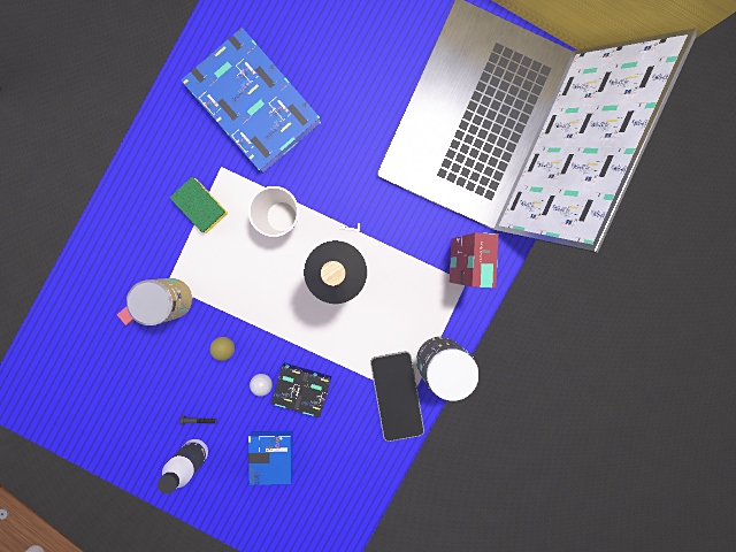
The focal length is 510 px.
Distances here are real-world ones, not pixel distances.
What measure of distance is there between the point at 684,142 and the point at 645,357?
76.0 cm

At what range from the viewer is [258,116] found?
89.8 cm

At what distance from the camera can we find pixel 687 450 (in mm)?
1801

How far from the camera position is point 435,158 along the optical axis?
0.93 metres

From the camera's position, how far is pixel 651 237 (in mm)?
1780

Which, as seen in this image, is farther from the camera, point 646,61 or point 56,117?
point 56,117

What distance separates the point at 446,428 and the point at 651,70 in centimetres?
131.7

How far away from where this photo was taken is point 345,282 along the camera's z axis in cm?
66.1

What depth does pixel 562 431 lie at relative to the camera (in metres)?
1.79

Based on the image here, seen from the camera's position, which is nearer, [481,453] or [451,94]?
[451,94]

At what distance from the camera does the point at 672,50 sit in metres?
0.76

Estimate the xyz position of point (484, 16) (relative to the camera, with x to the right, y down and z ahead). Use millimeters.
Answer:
(211, -469, 924)

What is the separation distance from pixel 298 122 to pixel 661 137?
4.762 feet

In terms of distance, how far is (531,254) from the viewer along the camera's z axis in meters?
1.77

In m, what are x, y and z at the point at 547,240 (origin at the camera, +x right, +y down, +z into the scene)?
(0.290, -0.056, 0.824)

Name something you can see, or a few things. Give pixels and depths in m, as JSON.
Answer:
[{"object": "bottle", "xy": [335, 271], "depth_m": 0.629}, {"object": "box", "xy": [301, 390], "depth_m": 0.914}, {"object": "can", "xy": [159, 300], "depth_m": 0.824}]

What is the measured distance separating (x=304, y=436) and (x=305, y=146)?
533 mm

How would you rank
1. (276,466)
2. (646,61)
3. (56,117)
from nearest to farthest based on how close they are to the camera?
1. (646,61)
2. (276,466)
3. (56,117)
